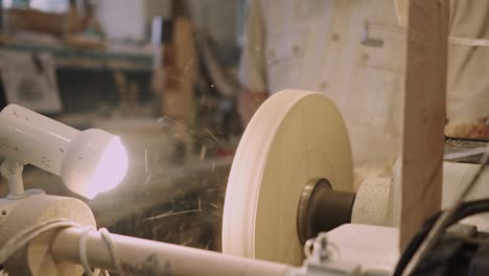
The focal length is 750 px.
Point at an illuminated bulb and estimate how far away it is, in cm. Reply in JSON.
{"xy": [109, 169], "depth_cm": 95.7}
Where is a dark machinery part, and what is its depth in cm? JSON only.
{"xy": [322, 209], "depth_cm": 105.7}
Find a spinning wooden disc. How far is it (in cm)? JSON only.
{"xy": [281, 174], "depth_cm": 104.0}
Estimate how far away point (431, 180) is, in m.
0.758
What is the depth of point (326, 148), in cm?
118.7
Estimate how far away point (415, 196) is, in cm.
75.7
